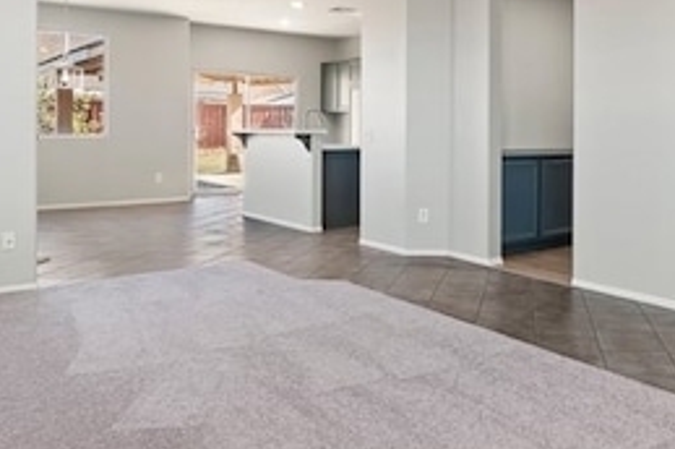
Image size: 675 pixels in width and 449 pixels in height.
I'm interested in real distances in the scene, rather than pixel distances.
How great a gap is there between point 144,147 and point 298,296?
6.66 meters

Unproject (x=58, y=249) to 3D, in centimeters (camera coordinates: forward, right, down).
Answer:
(696, -238, 16)

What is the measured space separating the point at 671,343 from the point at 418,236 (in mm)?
2855

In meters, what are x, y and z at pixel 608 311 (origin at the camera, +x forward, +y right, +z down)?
(4.00, 1.67, 0.54)

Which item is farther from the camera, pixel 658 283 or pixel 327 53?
pixel 327 53

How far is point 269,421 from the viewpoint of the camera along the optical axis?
278cm

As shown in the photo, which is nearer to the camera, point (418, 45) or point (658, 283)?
point (658, 283)

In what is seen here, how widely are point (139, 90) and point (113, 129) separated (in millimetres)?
655

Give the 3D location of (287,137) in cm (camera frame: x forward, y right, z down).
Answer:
(800, -49, -102)

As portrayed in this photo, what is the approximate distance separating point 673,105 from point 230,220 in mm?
5812

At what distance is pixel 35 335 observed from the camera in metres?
4.16

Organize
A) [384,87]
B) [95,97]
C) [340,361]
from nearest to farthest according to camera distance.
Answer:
[340,361] < [384,87] < [95,97]

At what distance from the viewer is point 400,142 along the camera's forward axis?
602 centimetres

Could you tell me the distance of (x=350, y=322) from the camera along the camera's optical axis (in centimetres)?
402

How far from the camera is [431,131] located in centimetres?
585

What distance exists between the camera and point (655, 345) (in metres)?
3.36

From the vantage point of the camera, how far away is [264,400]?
298 centimetres

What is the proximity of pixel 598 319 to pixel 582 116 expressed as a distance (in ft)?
4.89

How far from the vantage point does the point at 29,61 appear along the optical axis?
5.04m

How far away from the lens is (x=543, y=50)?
650 centimetres

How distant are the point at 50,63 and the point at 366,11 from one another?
17.9 feet

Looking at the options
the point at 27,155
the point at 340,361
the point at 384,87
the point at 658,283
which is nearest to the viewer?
the point at 340,361

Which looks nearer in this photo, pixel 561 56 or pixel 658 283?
pixel 658 283
